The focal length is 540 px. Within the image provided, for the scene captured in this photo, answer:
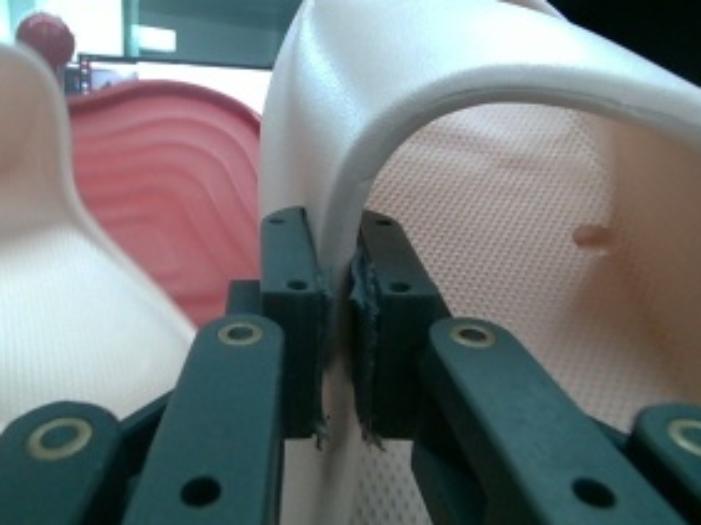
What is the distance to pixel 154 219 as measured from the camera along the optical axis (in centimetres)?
28.1

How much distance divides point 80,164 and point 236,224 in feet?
0.314

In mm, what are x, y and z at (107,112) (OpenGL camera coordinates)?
(-154, 95, -325)

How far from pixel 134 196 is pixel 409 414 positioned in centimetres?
24.7

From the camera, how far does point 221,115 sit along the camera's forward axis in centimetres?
37.2

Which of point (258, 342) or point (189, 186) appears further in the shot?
point (189, 186)

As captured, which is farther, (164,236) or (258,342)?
(164,236)

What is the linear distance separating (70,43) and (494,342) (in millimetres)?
317

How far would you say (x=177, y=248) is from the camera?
0.270 meters

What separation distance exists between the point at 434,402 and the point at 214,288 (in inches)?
7.91

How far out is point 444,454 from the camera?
7.6cm

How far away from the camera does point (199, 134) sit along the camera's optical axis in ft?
1.137

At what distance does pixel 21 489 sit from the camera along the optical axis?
47 millimetres

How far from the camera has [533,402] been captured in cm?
6.3

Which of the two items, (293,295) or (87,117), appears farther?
(87,117)

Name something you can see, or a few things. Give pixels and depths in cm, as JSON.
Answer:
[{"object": "glossy red ribbed rack", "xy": [162, 167], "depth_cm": 31.2}]

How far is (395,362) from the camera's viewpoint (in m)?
0.082

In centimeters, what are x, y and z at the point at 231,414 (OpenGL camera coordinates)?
(-1.3, -1.7, -5.7)
